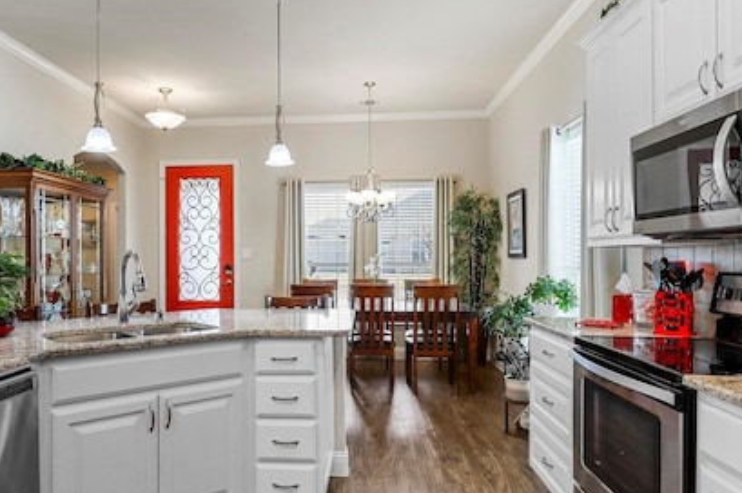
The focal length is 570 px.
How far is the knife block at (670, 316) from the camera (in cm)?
232.8
